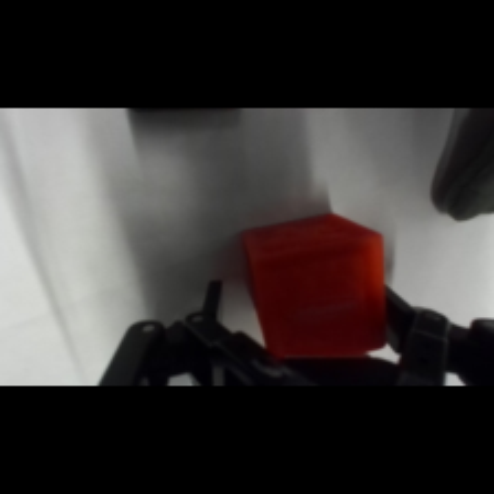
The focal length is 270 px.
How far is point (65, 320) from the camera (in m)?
0.154
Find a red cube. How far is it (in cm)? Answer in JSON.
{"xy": [318, 283], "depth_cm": 11.0}
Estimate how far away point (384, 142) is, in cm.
14.0
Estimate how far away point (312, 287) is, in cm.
11.1
